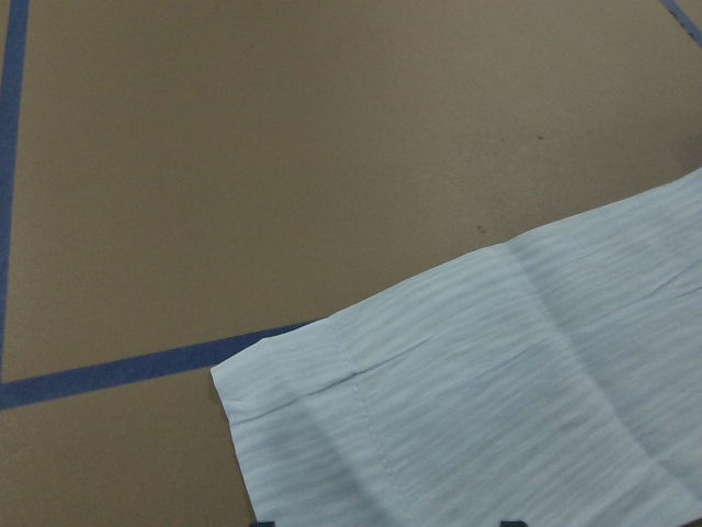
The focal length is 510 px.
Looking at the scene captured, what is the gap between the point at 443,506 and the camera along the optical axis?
172mm

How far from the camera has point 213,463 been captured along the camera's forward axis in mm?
178

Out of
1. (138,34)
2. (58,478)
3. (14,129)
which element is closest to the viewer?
(58,478)

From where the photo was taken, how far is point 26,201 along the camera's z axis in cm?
22.2

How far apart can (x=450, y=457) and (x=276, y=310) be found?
0.086 m

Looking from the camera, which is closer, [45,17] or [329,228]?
[329,228]

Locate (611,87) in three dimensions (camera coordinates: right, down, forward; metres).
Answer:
(0.148, -0.102, 0.289)

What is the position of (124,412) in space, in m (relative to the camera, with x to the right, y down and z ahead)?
(-0.081, 0.052, 0.183)

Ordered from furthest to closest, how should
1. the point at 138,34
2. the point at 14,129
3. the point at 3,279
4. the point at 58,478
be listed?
the point at 138,34
the point at 14,129
the point at 3,279
the point at 58,478

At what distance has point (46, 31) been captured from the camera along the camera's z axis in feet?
0.907

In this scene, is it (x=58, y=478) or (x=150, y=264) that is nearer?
(x=58, y=478)

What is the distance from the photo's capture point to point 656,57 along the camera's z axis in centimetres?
30.6

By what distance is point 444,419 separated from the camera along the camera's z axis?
18.8 cm

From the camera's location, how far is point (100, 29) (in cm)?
28.0

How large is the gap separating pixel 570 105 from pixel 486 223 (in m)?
0.099

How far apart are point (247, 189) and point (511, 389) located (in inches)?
5.60

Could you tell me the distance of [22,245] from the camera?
0.211m

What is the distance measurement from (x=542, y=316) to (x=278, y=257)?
0.374ft

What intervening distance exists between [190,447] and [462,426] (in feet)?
0.321

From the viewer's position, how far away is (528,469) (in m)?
0.181

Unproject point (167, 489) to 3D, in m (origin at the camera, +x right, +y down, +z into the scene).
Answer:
(-0.062, 0.075, 0.172)

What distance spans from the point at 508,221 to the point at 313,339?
0.354 feet

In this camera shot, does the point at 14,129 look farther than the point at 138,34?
No
